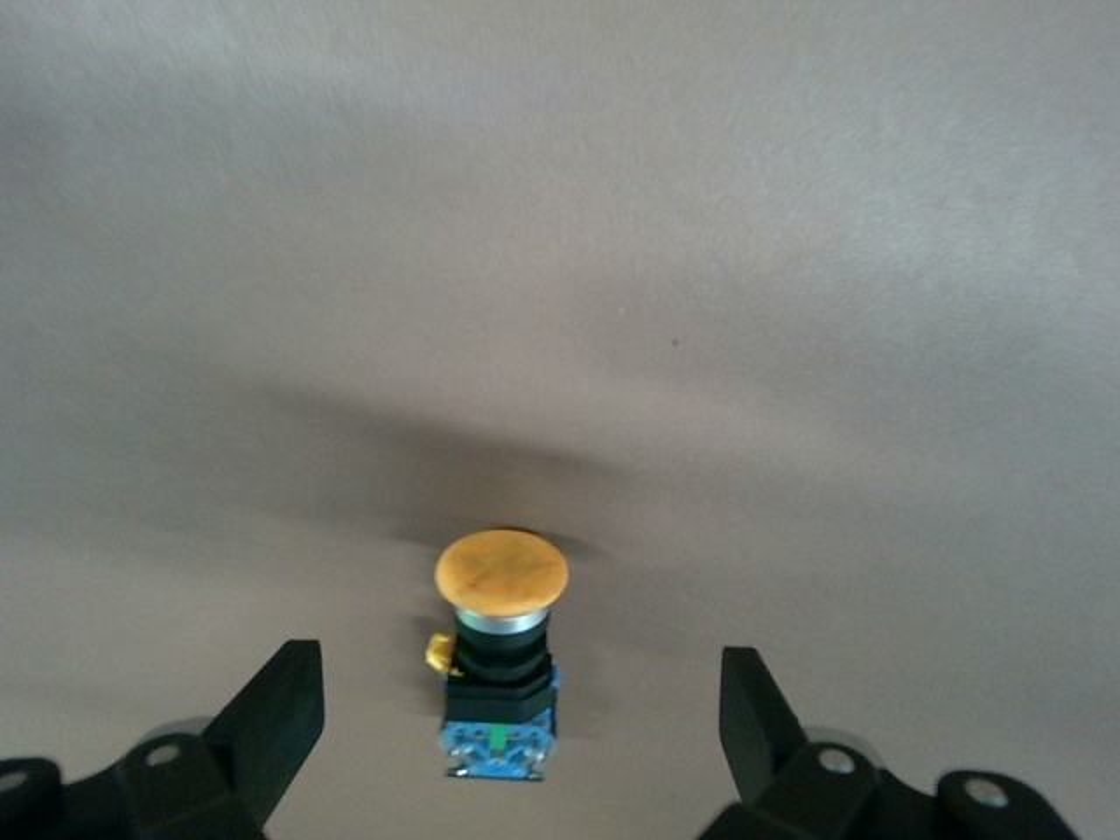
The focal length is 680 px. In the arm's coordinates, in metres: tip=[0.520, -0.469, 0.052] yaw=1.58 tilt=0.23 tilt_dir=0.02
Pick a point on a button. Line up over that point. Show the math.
Button: pixel (501, 655)
Where the gripper would land: (528, 610)
Offset right in the picture ≈ -0.009 m
Offset up in the picture ≈ -0.019 m
Picture right, in the arm's axes = (cos(yaw), sin(yaw)) = (cos(1.58), sin(1.58)) = (-0.009, 1.000)
Picture up, in the arm's axes = (-sin(yaw), cos(yaw)) = (-1.000, -0.009)
Move = offset right * picture right + offset up * picture up = -0.009 * (-0.009, 1.000) + (-0.019) * (-1.000, -0.009) = (0.019, -0.009) m
New position = tip + move = (0.520, -0.469) + (0.019, -0.009) = (0.539, -0.478) m
Distance to move = sqrt(0.019^2 + (-0.009)^2) = 0.021 m
Lined up already (within 0.02 m)? 0.021 >= 0.02, so no
